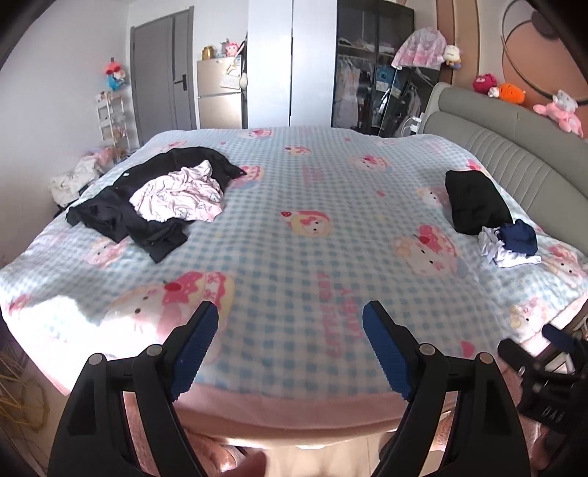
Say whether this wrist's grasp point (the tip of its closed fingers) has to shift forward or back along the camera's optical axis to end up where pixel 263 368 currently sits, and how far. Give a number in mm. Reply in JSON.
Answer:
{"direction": "forward", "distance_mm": 146}

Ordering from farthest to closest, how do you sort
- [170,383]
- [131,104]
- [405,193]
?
[131,104], [405,193], [170,383]

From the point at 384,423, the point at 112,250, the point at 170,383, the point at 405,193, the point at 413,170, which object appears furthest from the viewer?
the point at 413,170

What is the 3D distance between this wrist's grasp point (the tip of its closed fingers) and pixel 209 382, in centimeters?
21.5

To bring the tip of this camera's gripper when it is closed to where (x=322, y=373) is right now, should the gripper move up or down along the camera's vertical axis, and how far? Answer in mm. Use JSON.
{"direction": "down", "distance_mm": 146}

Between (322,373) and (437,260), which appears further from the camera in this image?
(437,260)

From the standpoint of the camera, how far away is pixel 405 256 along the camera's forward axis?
0.475 metres

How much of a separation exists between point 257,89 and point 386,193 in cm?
166.6

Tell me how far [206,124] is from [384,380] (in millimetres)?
2390

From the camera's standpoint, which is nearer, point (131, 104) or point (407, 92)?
point (407, 92)

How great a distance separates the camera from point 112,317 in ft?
0.856

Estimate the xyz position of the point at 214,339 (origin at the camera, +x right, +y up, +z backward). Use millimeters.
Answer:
(-102, -133, -280)

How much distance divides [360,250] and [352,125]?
74.97 inches

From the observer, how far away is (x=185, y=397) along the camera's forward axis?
233 mm

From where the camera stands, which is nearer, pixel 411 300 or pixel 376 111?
pixel 411 300

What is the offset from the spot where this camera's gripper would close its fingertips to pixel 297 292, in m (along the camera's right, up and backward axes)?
(0.015, -0.051, -0.261)

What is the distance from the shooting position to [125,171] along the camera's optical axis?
74.0 cm

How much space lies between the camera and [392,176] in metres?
0.828

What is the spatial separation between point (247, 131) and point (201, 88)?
1.125 meters

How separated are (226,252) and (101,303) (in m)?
0.283

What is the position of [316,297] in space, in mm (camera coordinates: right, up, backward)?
(49, -93, -385)

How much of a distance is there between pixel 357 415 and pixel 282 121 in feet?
7.037

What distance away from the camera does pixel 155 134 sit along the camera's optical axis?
227.5cm

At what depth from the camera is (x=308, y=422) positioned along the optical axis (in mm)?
231

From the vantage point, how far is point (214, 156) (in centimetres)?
83.1

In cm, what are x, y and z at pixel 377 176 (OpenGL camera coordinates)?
(35.4, 26.9, -82.8)

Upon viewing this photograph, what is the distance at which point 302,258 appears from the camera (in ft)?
1.506
